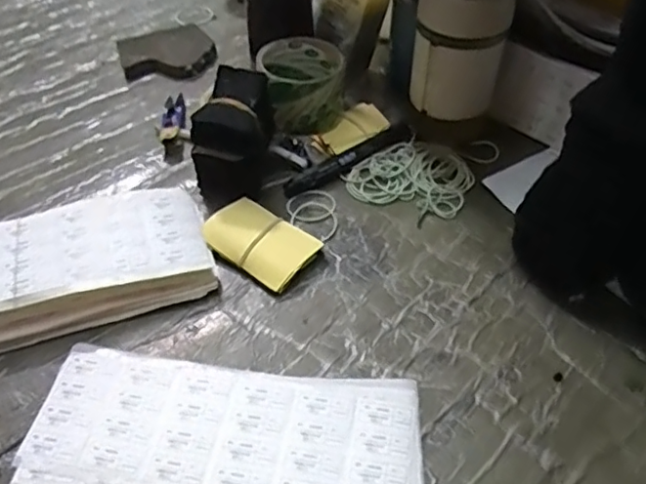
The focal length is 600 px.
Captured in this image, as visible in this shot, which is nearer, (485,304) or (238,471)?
(238,471)

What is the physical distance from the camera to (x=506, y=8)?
513 mm

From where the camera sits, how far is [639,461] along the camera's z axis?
1.276ft

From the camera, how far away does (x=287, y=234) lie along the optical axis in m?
0.504

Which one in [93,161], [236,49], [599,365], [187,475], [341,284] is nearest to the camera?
[187,475]

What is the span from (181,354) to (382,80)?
389 mm

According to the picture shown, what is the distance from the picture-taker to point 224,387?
42.6 cm

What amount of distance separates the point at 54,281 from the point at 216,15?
1.552 feet

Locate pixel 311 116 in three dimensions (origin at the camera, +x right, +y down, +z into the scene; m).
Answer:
(-0.011, -0.120, 0.573)

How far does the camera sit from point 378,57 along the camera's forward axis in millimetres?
692

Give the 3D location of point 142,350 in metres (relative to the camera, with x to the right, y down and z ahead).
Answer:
(-0.136, 0.082, 0.450)

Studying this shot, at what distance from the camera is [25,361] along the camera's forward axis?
440 mm

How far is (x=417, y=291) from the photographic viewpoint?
19.03 inches

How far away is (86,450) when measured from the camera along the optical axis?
393 millimetres

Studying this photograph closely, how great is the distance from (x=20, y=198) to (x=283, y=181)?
0.800 feet

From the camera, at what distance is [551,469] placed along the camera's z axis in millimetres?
386

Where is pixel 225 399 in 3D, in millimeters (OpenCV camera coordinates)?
(-68, 110, 419)

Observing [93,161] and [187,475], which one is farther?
[93,161]

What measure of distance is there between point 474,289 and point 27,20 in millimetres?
666

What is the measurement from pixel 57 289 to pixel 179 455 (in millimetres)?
154

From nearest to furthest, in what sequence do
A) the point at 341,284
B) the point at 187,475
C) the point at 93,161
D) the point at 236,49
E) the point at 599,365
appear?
the point at 187,475
the point at 599,365
the point at 341,284
the point at 93,161
the point at 236,49

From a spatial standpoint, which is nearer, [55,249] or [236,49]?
[55,249]

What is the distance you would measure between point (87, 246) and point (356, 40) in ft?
1.131
